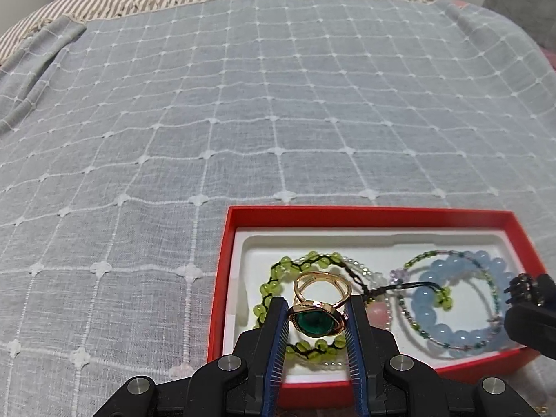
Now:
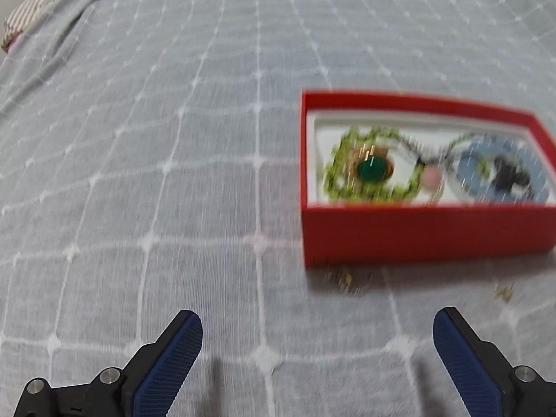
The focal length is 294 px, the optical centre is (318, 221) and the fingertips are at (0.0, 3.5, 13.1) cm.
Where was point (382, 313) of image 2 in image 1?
out of view
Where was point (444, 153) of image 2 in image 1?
[396, 279]
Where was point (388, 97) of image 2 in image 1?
[331, 209]
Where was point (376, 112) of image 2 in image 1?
[319, 229]
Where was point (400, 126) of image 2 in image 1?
[347, 243]
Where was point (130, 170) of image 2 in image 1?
[67, 263]
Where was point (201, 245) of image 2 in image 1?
[128, 370]
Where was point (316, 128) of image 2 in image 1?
[245, 252]
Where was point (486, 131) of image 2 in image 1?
[453, 240]
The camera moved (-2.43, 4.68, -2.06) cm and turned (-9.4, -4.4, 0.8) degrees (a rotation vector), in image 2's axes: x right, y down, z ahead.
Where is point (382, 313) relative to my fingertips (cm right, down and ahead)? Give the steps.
Same point in image 1: out of view, so can't triangulate
Depth by eye ≈ 14.5 cm
Right of the camera ≈ 3.3 cm
Down from the camera ≈ 4.8 cm
Offset = (right, down, depth) - fingertips = (3.3, 4.8, 14.5) - (0.0, 3.5, 13.1) = (3.3, 1.3, 1.4) cm
Between the fingers? maybe
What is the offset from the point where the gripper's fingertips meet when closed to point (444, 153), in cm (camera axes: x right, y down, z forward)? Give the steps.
Same point in image 1: (396, 279)
Lens distortion: too large to triangulate
Depth by eye ≈ 15.9 cm
Right of the camera ≈ 7.4 cm
Down from the camera ≈ -4.0 cm
Offset = (right, down, depth) - fingertips = (7.4, -4.0, 15.9) - (0.0, 3.5, 13.1) = (7.4, -7.5, 2.8) cm
Between the fingers? no
